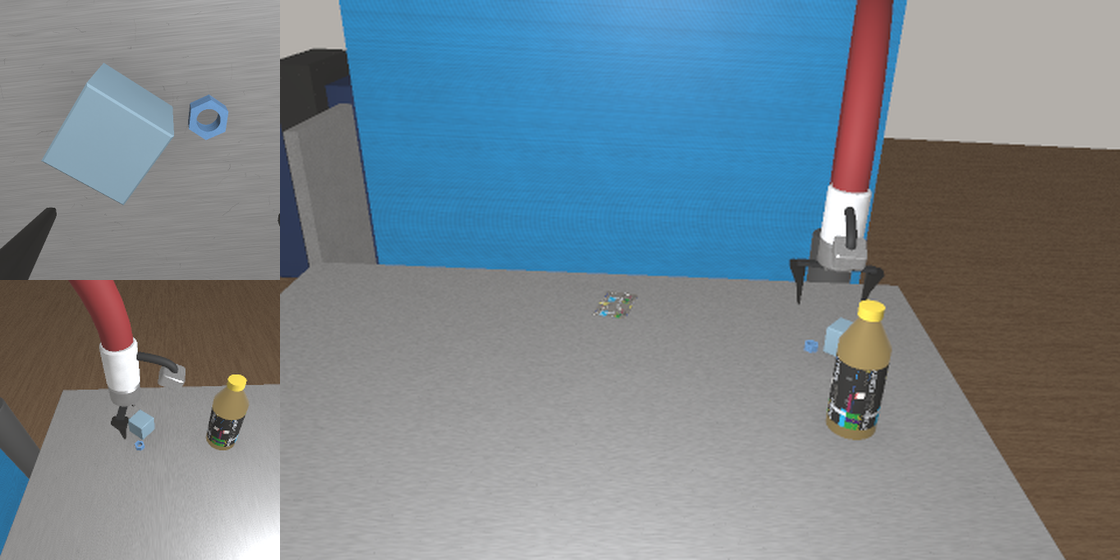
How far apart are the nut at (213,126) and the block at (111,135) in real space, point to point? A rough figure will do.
6 cm
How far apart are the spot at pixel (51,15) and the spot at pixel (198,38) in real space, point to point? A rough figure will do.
7 cm
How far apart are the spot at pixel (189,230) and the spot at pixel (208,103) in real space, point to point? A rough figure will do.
9 cm
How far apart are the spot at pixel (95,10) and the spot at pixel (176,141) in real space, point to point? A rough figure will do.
8 cm
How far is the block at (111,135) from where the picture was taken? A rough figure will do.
15 cm
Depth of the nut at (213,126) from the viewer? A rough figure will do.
18 cm
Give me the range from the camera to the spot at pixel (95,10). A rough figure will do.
17 cm
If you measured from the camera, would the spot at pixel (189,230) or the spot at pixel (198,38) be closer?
The spot at pixel (198,38)
